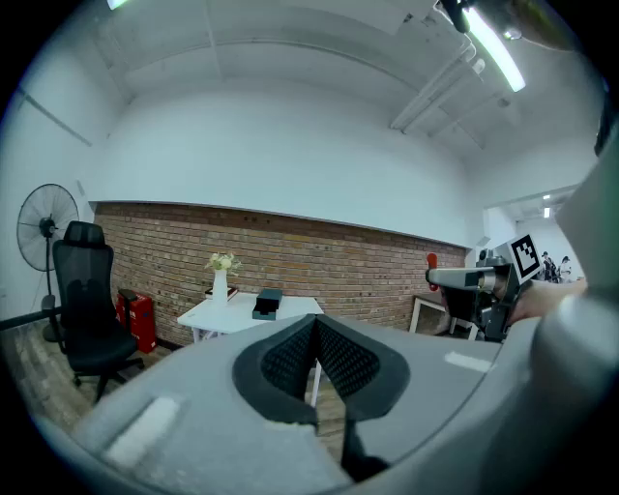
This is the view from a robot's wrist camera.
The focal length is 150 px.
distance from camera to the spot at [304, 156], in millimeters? About 1142 mm
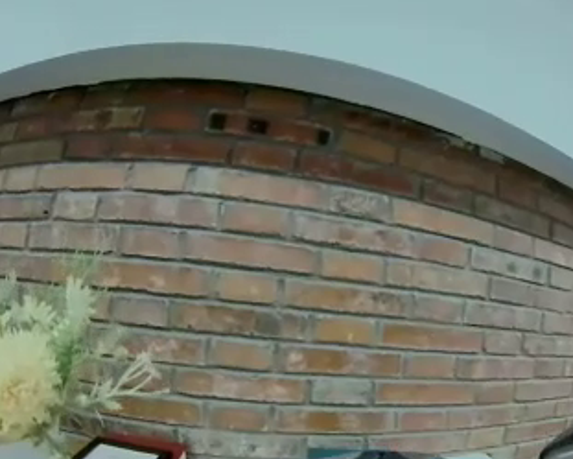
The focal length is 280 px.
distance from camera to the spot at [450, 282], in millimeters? About 475 mm
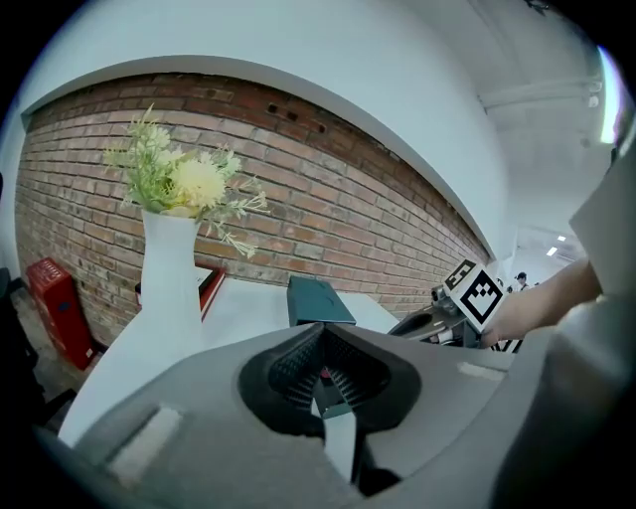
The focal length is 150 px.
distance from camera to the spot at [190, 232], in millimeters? About 146 mm
